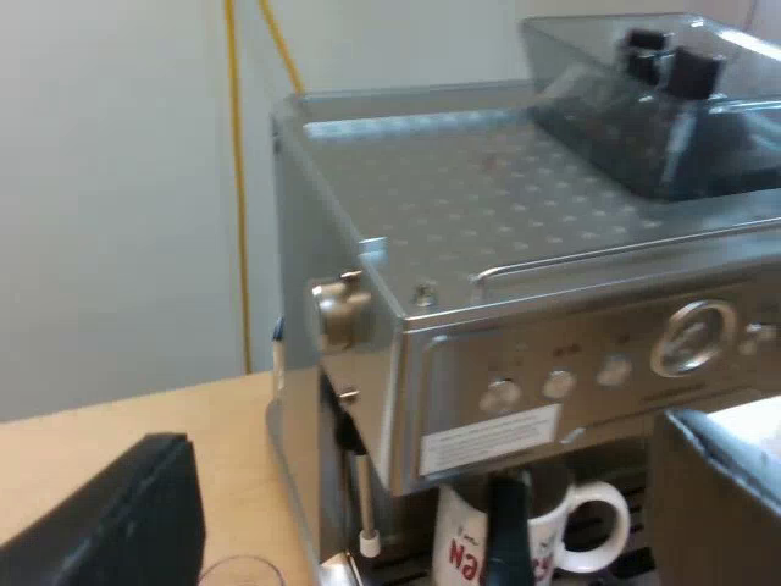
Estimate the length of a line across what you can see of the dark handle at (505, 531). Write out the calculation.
True size: about 1.9 cm
Edges: (488, 531), (527, 531)
Size in pixels = 527 - 488 = 39 px
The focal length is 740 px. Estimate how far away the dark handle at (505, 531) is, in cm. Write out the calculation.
Distance = focal length * true size / size in pixels = 740 * 1.9 / 39 = 36.1 cm
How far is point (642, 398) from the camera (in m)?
0.369
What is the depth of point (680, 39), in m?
0.500
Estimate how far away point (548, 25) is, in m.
0.458
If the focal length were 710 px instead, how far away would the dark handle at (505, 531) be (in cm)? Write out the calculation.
Distance = focal length * true size / size in pixels = 710 * 1.9 / 39 = 34.6 cm
